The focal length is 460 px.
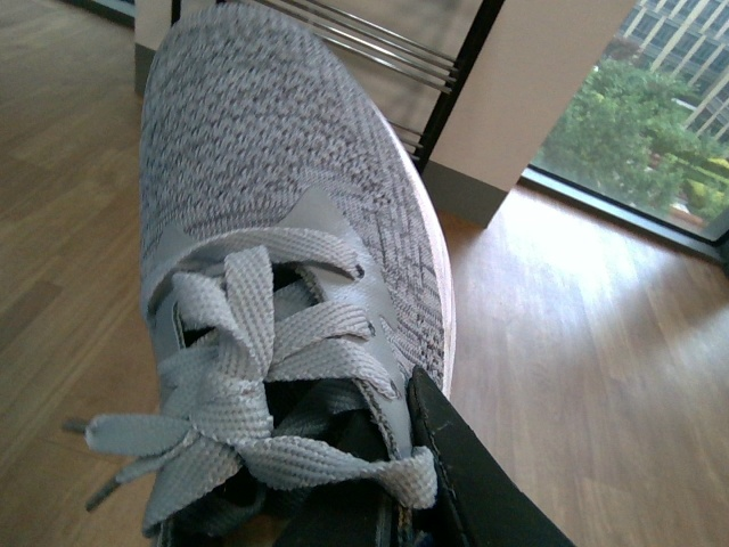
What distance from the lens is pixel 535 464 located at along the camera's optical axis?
0.73 meters

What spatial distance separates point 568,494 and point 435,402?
2.548 feet

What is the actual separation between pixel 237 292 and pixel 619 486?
2.923ft

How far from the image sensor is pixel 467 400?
0.79 metres

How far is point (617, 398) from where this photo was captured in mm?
932

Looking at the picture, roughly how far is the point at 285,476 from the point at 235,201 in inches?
2.67

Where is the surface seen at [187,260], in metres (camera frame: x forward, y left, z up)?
(0.085, 0.033, 0.003)

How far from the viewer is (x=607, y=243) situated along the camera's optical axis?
58.71 inches

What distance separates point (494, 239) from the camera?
1241 mm

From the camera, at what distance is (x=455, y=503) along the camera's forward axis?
62 mm

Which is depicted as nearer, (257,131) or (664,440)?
(257,131)

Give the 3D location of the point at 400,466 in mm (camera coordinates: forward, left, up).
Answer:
(62, -5, -26)

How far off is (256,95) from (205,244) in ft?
0.19

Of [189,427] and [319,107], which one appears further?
[319,107]

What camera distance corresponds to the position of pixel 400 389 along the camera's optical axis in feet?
0.26

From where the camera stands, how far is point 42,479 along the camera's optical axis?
1.655 feet

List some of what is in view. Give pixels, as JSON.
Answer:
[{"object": "shoe rack", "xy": [376, 39]}]

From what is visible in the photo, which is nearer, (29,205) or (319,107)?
(319,107)
